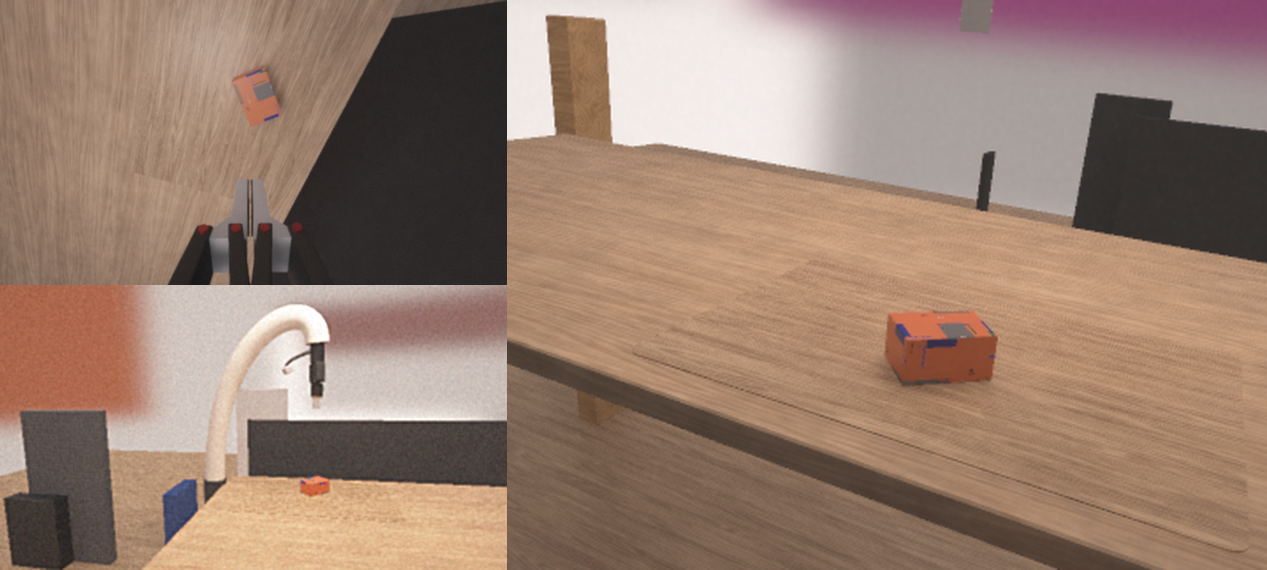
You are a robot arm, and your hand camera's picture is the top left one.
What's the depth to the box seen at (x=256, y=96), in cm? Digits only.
36.9
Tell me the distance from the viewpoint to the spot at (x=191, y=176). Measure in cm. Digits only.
49.1
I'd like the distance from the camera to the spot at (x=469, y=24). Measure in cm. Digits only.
60.5
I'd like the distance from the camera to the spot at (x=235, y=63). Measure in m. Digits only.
0.389
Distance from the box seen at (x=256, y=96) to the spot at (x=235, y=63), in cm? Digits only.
7.6
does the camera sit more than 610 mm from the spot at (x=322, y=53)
nope
